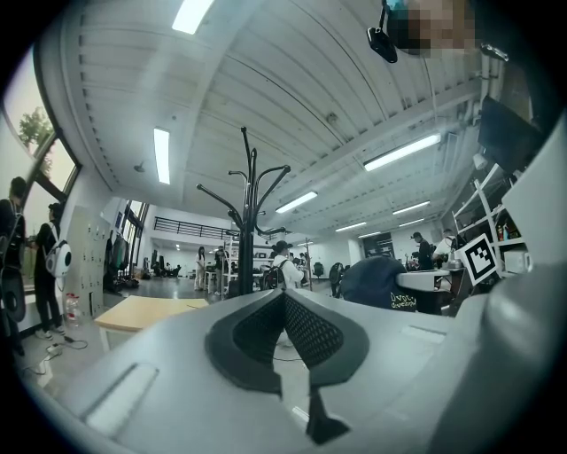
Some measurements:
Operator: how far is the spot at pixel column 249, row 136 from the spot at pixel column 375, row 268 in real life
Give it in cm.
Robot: 201
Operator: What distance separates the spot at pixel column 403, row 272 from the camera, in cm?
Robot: 21
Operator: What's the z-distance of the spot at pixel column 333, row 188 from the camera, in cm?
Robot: 291
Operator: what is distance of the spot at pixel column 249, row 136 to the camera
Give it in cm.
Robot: 161
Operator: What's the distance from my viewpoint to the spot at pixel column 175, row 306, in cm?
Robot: 110
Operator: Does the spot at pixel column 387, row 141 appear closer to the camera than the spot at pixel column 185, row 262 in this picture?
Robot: Yes
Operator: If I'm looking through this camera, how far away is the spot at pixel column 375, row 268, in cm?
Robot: 23
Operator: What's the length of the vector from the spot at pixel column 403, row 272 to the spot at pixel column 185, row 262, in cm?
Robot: 611
